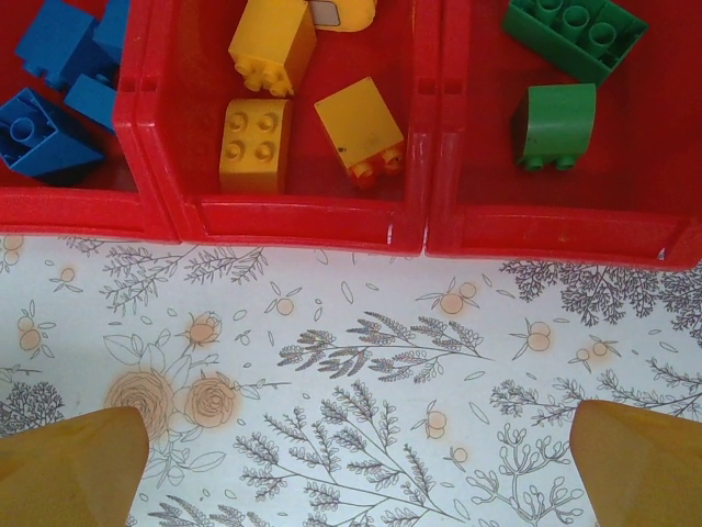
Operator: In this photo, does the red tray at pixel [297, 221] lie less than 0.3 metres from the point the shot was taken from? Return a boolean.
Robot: true
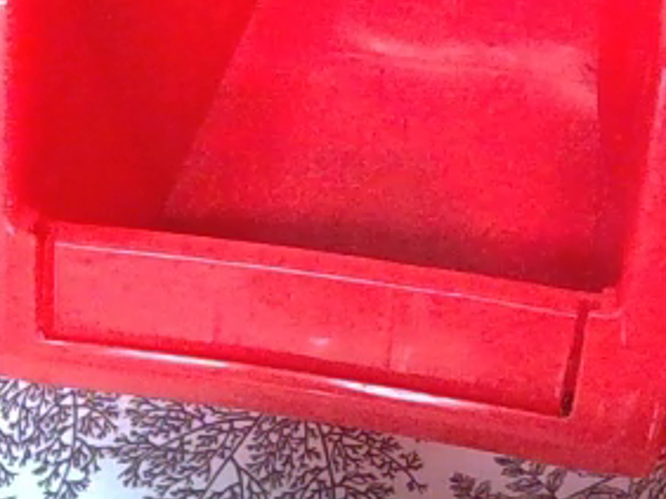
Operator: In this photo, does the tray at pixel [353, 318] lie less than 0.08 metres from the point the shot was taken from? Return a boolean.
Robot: false
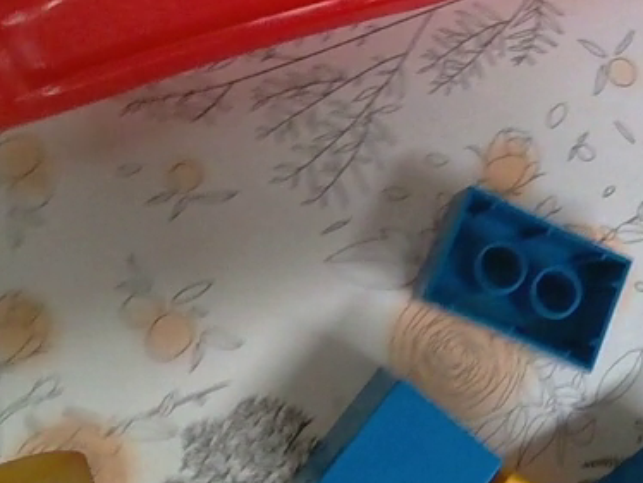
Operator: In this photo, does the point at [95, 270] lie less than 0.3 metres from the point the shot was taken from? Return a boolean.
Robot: true
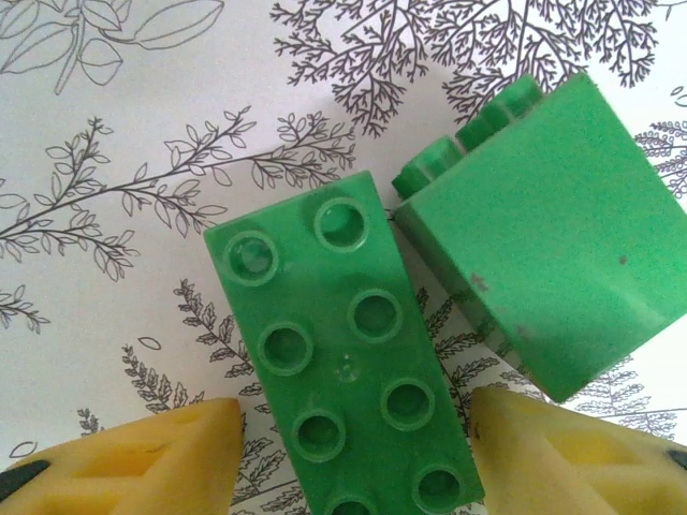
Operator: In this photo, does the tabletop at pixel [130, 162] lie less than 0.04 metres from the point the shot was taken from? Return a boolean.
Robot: false
